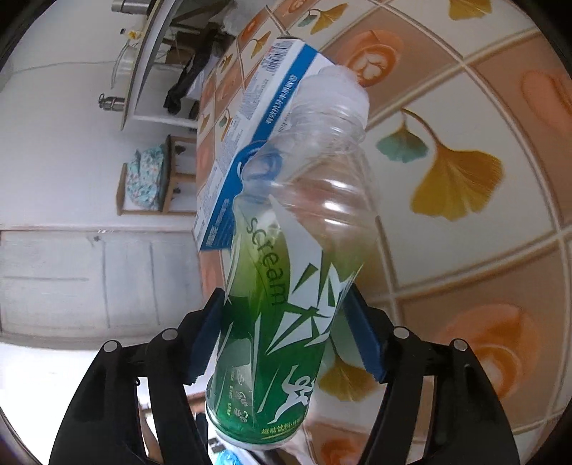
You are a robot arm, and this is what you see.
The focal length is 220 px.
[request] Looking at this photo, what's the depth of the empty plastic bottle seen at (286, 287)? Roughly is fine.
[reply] Depth: 81 millimeters.
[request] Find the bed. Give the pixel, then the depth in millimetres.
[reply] The camera can't see the bed from here.
